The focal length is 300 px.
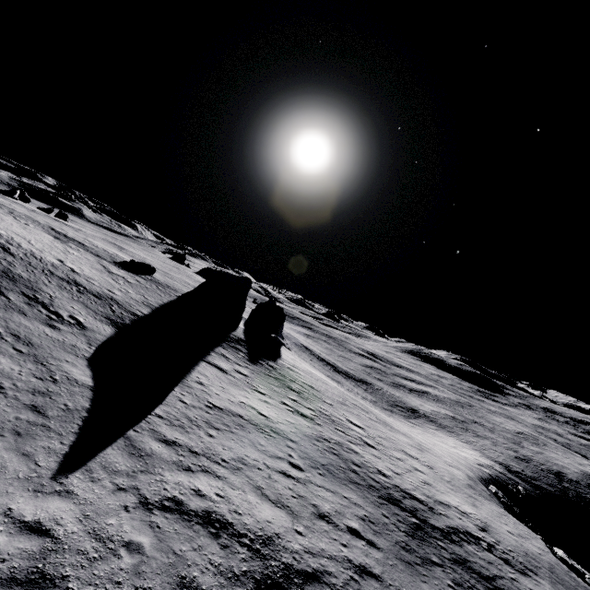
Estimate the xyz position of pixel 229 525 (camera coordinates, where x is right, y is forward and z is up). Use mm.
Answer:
(-1925, 8617, -6746)

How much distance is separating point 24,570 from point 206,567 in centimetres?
363

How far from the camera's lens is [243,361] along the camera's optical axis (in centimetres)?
2500

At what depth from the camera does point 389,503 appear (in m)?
14.0

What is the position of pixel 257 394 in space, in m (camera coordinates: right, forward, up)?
(-2.44, 19.31, -6.49)

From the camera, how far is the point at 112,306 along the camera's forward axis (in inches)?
821

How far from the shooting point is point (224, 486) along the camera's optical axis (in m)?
10.1

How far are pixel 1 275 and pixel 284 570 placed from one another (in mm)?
19183

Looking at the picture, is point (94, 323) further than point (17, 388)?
Yes

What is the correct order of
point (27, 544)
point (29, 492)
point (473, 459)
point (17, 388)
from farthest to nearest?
point (473, 459)
point (17, 388)
point (29, 492)
point (27, 544)

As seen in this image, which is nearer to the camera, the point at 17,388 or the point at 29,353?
the point at 17,388

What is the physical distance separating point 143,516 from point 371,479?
11.6 m

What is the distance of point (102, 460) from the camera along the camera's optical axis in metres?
8.77

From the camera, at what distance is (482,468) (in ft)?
153

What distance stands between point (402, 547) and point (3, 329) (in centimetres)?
1807

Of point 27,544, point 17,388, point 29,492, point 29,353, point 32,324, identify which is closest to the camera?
point 27,544

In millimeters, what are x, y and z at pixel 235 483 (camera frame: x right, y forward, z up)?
(-2115, 10492, -6705)

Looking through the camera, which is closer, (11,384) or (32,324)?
(11,384)

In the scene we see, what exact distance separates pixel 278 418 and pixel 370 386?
68033 mm

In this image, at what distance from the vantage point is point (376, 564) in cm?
990

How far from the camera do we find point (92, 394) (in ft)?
37.0

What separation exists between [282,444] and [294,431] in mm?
2034

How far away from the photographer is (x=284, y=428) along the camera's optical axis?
53.4ft
